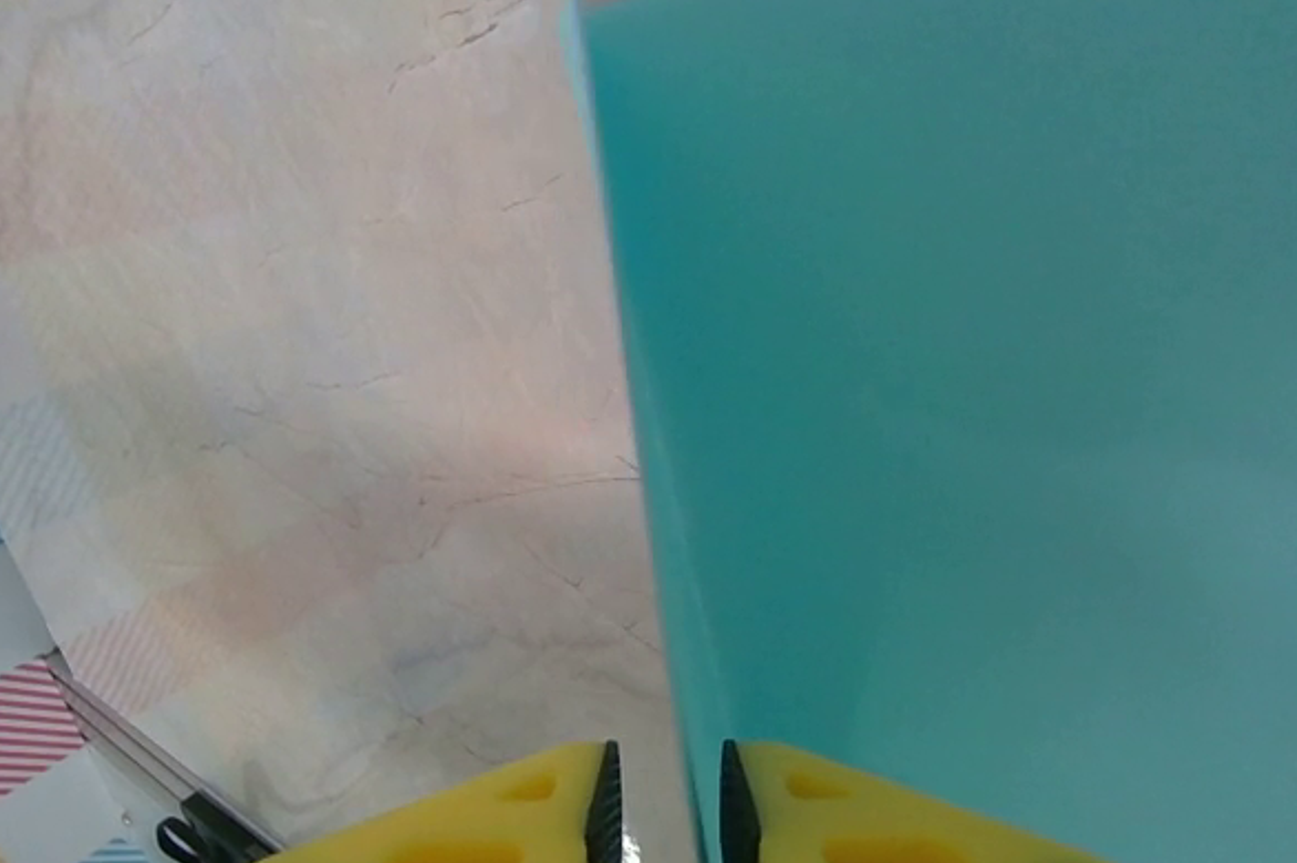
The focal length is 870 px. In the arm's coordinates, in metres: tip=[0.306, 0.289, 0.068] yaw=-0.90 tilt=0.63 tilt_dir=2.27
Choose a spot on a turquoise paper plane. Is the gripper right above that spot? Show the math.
Turquoise paper plane: pixel (999, 368)
Where the gripper would land: (886, 545)
Error right in the picture ~ 0.012 m
Error up in the picture ~ 0.033 m
Picture right, in the arm's axes = (cos(yaw), sin(yaw)) = (cos(-0.90), sin(-0.90)) = (0.622, -0.783)
Picture up, in the arm's axes = (-sin(yaw), cos(yaw)) = (0.783, 0.622)
Move = error right * picture right + error up * picture up = 0.012 * (0.622, -0.783) + 0.033 * (0.783, 0.622) = (0.033, 0.011) m
Goal = tip + move = (0.306, 0.289) + (0.033, 0.011) = (0.339, 0.300) m
Length of the move = sqrt(0.033**2 + 0.011**2) = 0.035 m
Lined up (within 0.02 m)? 0.035 >= 0.02, so no
